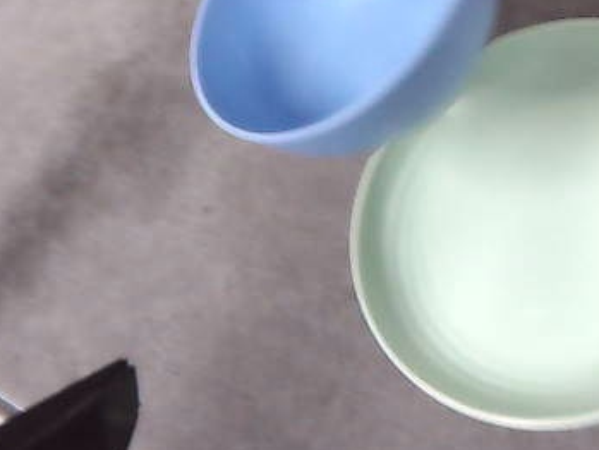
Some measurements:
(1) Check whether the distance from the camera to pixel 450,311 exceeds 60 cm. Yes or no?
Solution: No.
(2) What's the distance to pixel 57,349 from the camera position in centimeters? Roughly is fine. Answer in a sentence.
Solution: In camera coordinates, pixel 57,349 has a depth of 51 cm.
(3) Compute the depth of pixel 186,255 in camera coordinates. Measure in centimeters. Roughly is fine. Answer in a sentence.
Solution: Pixel 186,255 is at a depth of 48 cm.
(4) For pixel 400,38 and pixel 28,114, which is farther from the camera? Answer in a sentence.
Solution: In terms of distance to the camera, between pixel 400,38 and pixel 28,114 the larger belongs to pixel 28,114.
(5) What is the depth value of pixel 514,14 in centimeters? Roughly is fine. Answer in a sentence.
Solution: Looking through the camera, pixel 514,14 is about 42 cm away.
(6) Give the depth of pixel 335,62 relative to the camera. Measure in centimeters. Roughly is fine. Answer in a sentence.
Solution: The camera's distance to pixel 335,62 comes out to 37 cm.
